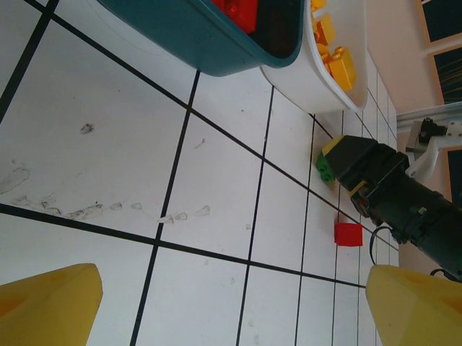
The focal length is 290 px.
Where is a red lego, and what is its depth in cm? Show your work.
Location: (349, 233)
Endpoints: (334, 234), (362, 234)
Size in pixels = 362 - 334 = 28 px
True size ≈ 4.0 cm
Distance from the camera = focal length × true size / size in pixels = 290 × 4.0 / 28 = 41.4 cm
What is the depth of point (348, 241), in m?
0.392
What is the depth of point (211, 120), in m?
0.232
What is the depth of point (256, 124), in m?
0.281
